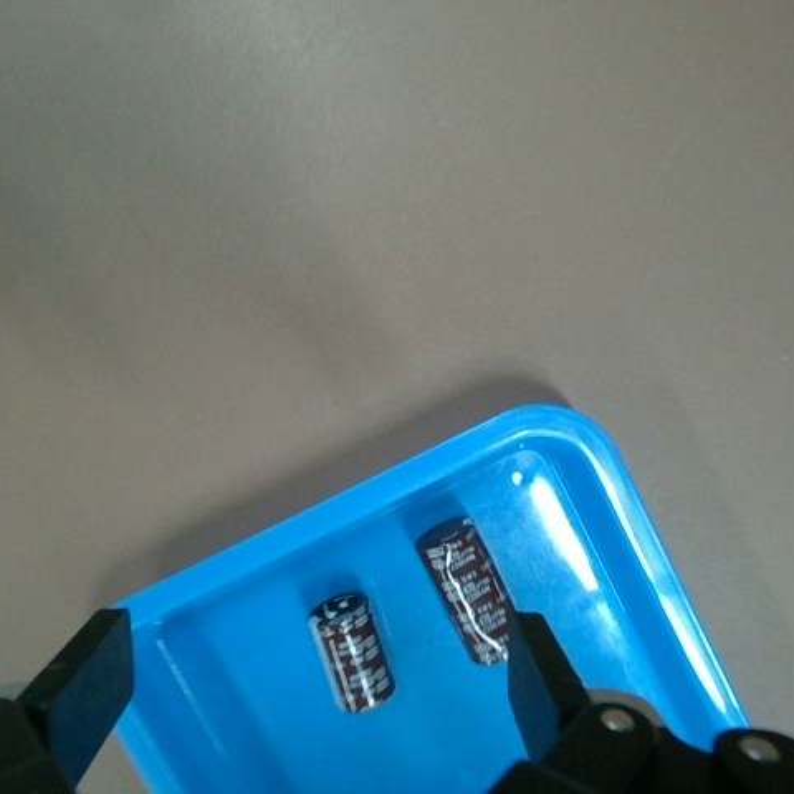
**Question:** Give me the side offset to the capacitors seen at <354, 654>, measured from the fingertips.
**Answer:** It comes to 7 mm right.

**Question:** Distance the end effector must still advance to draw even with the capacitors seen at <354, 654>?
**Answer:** Roughly 114 mm.

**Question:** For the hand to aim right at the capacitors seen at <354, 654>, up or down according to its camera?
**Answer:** Nudge it down.

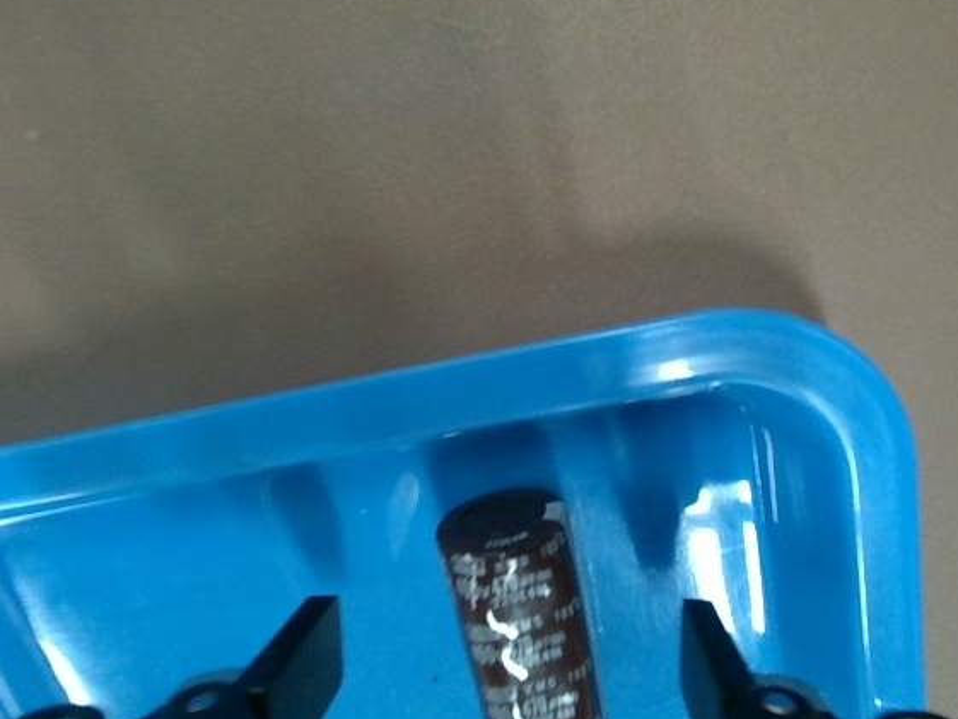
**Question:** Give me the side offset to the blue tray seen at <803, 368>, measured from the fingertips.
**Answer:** It comes to 55 mm right.

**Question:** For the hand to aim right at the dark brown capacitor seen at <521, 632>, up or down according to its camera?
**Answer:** Nudge it up.

